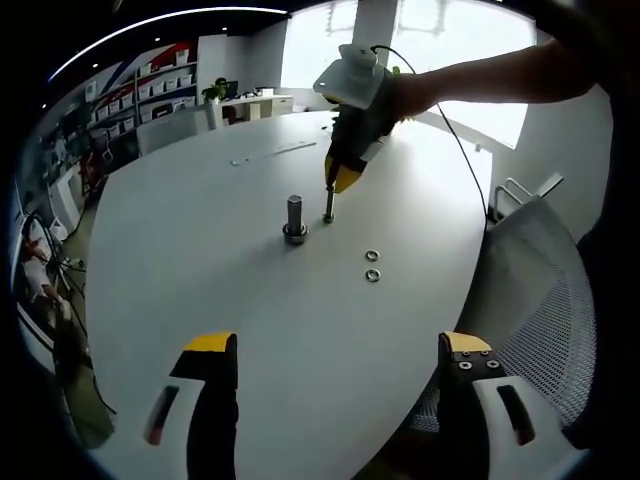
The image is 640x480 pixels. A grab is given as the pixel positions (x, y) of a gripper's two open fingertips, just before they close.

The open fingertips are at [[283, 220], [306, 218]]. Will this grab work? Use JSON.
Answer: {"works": true}

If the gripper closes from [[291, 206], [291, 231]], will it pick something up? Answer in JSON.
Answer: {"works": true}

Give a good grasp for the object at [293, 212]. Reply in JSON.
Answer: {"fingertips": [[283, 217], [306, 219]]}

